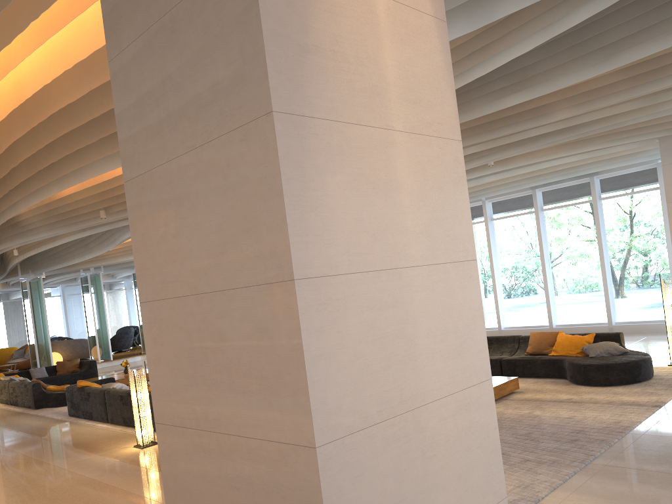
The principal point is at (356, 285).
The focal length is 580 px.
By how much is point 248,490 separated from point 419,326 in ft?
3.37

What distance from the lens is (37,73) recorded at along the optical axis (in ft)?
17.1

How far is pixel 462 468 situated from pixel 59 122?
5503 mm

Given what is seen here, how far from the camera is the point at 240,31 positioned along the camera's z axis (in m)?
2.22

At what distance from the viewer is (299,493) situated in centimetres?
223

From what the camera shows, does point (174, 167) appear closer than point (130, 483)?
Yes

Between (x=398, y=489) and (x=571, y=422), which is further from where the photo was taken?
(x=571, y=422)

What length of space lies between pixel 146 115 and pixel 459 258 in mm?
1672

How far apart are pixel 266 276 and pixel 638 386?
6886 millimetres

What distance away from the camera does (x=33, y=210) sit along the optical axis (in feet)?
35.1

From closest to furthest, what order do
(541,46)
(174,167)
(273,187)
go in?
(273,187) → (174,167) → (541,46)

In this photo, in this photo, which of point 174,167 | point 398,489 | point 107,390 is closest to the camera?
point 398,489

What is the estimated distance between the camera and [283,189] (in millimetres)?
2141

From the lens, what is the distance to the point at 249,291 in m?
2.34

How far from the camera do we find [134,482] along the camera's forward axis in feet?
20.7

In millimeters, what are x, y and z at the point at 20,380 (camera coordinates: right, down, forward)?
(-7773, 2209, 13483)

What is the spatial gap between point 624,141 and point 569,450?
5.85 m

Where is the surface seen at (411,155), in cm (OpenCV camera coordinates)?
(26, -61, 271)

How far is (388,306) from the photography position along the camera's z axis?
98.5 inches

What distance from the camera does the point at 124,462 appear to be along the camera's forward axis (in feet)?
23.7

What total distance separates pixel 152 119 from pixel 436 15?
4.95ft

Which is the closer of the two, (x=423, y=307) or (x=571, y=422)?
(x=423, y=307)

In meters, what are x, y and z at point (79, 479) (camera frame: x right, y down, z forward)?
(-3.18, 2.23, 6.70)
